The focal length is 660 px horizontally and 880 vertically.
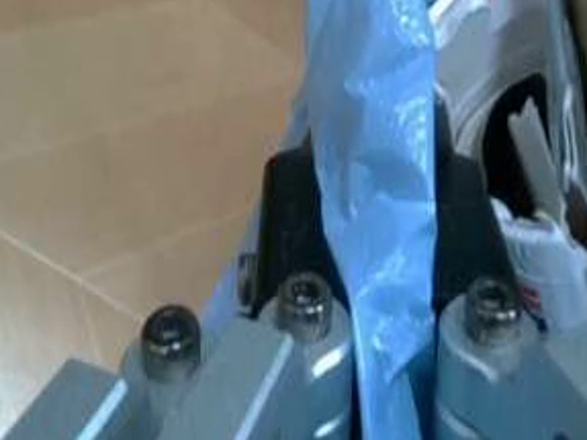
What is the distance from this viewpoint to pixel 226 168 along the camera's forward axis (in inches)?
36.50

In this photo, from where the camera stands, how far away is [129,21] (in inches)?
37.02

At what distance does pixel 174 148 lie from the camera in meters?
0.907

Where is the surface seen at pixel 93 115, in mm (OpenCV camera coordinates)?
(-263, -106, 877)

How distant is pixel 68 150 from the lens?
33.43 inches

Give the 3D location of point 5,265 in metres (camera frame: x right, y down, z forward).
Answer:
(-0.332, 0.037, 0.779)

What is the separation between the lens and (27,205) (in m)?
0.809

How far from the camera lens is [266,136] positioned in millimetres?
964

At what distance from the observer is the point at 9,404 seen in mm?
737

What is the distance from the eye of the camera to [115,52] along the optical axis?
0.917 m

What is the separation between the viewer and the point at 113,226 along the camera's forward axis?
84.2 cm

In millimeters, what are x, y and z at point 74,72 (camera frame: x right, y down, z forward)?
(-292, -150, 884)

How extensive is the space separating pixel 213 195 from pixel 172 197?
0.057m
